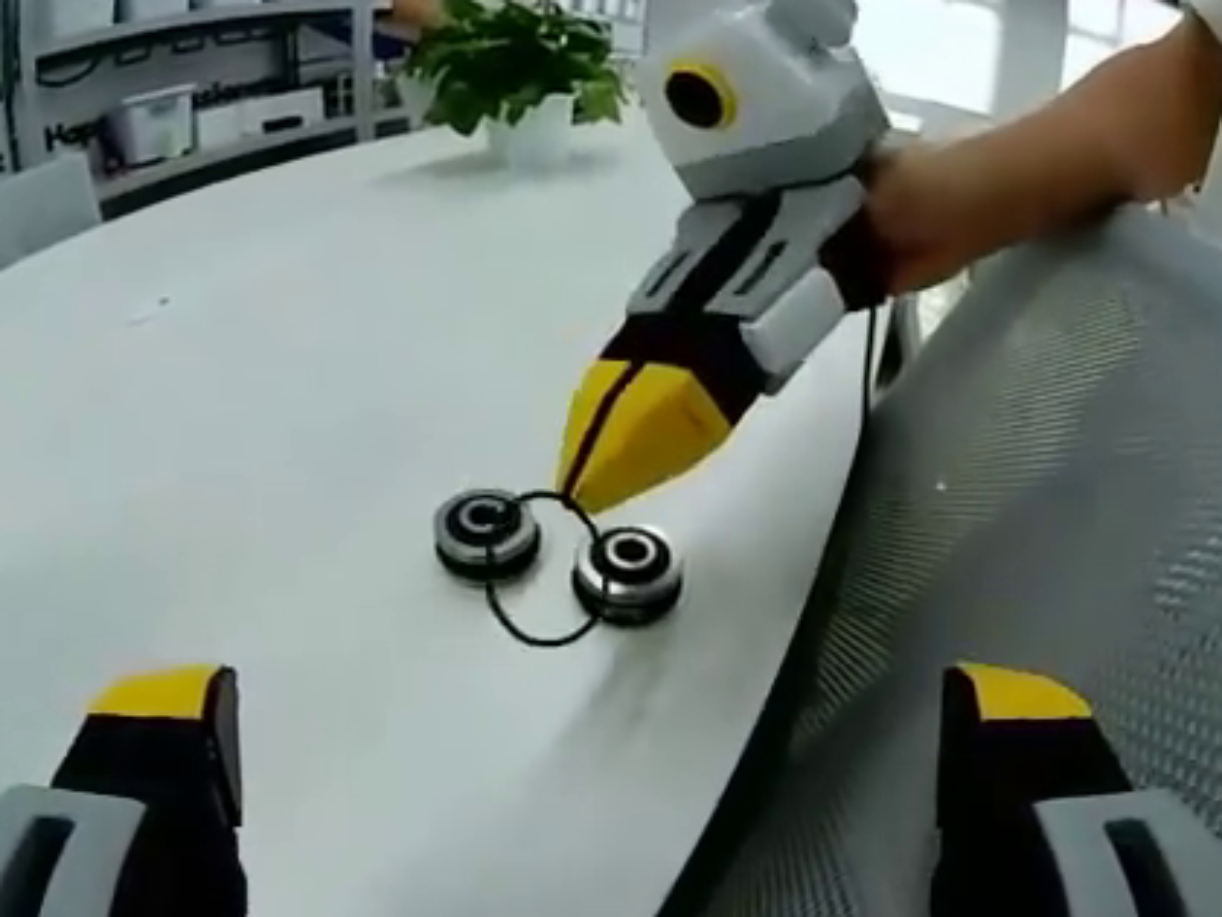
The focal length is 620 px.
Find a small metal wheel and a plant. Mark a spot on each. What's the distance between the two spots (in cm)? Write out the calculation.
Small metal wheel: pixel (629, 574), depth: about 22.5 cm
Plant: pixel (493, 62), depth: about 83.4 cm
Gap in the image plane: about 61.4 cm
Depth gap = 83.4 - 22.5 = 60.9 cm
Total distance = sqrt(gap in the image plane^2 + depth gap^2) = sqrt(61.4^2 + 60.9^2) = 86.5 cm
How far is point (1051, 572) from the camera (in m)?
0.161
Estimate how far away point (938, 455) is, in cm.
27.9
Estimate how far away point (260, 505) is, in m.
0.267
